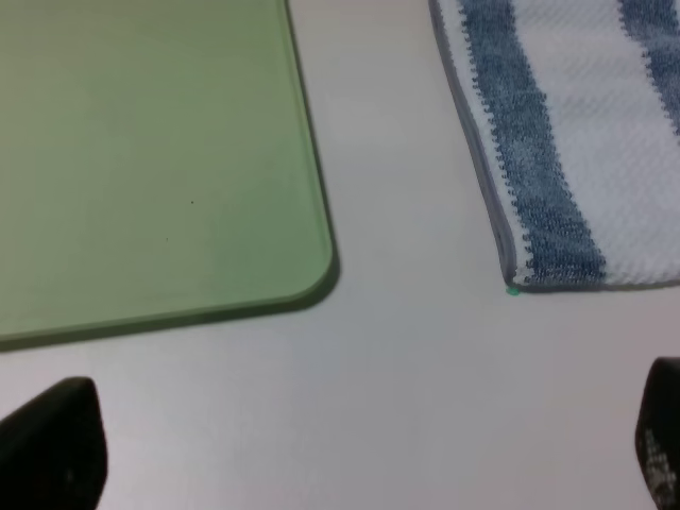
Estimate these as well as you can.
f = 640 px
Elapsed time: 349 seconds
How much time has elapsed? 349 seconds
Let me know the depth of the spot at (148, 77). roughly 48.9cm
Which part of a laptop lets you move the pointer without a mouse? the touchpad
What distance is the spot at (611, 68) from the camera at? roughly 49.3cm
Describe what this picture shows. A flat green tray or board and a striped cloth lie on a pale surface, with dark gripper tips at the bottom corners.
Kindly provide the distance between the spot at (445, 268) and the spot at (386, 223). roughly 5.0cm
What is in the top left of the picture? a flat green tray or board
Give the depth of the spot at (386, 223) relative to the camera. roughly 42.6cm
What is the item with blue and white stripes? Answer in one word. towel
